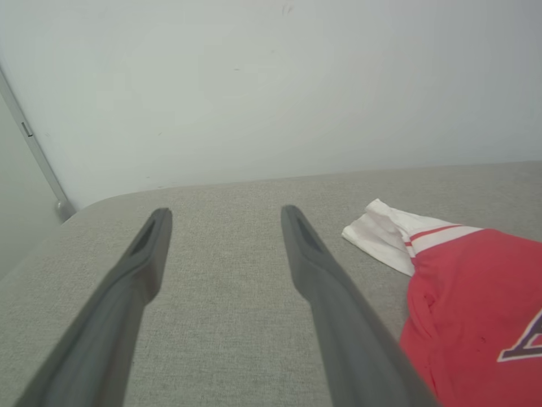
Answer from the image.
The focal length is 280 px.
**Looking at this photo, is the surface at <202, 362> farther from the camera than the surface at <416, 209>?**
No.

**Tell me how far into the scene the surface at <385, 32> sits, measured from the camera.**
52.4 centimeters.

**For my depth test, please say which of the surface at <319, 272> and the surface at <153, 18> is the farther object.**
The surface at <153, 18>.

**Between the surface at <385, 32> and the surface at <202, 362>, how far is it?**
60.8 centimeters.

